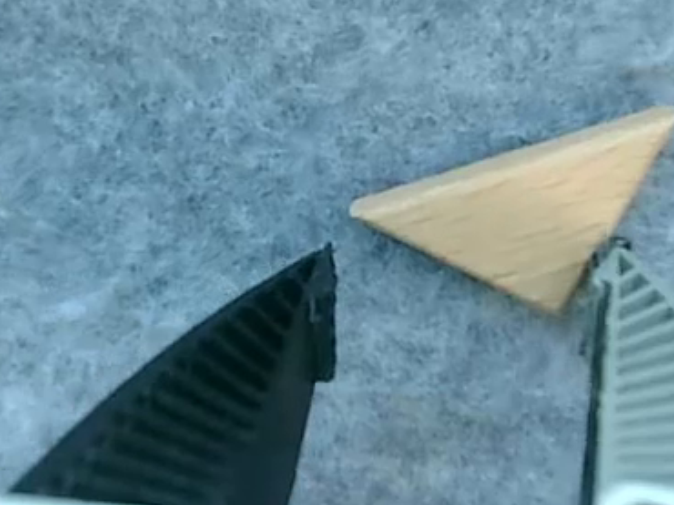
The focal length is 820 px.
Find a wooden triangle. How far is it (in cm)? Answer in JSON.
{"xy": [529, 217], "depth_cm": 11.9}
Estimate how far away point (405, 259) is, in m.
0.13
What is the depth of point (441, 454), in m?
0.14
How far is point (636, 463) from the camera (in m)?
0.08
